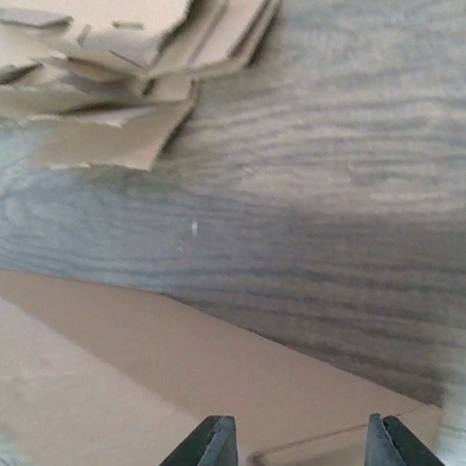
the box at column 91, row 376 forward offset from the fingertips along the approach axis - 43 mm
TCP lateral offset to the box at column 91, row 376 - Left 65 mm
